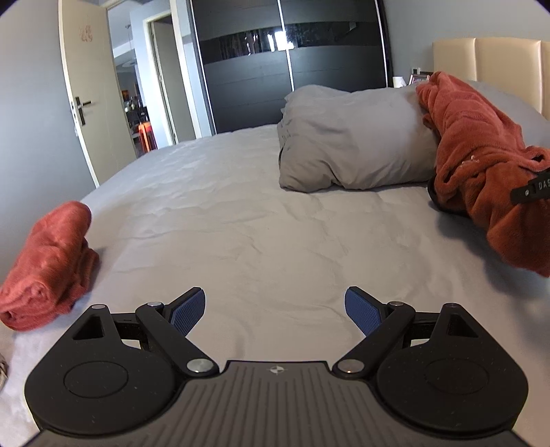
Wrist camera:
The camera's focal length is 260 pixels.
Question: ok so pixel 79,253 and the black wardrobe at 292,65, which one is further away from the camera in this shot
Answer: black wardrobe at 292,65

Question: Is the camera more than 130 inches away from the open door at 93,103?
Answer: no

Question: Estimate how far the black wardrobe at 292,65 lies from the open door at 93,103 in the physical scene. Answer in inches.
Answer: 68.4

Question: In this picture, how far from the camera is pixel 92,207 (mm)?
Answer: 730

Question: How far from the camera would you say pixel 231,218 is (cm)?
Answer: 50.7

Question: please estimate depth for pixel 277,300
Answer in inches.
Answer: 12.4

